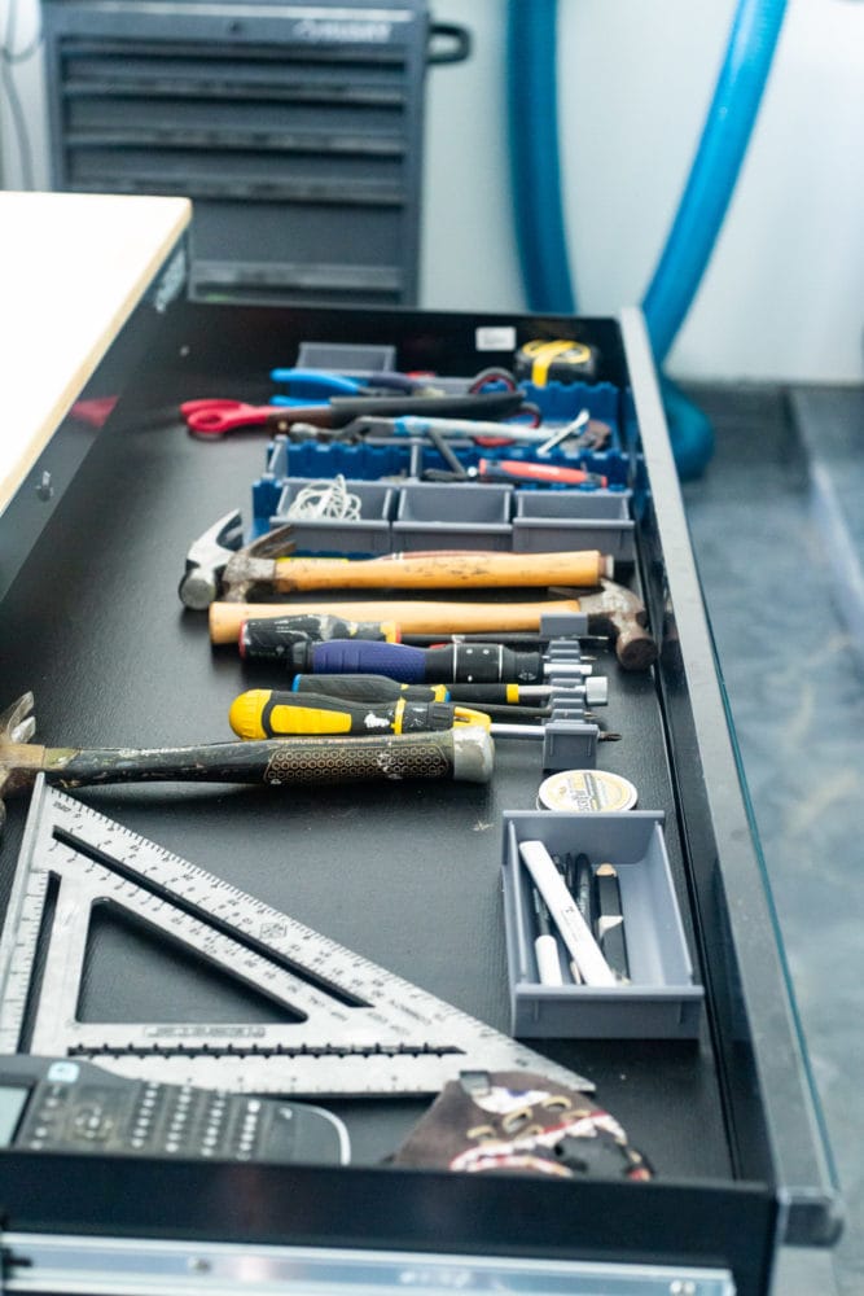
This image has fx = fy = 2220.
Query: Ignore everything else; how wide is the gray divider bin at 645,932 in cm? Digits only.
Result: 10
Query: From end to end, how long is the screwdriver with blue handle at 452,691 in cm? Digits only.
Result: 21
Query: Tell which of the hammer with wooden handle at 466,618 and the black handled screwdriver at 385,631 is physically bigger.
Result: hammer with wooden handle
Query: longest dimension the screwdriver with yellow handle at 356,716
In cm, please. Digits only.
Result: 25
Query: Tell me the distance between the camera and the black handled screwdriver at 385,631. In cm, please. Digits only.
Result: 156
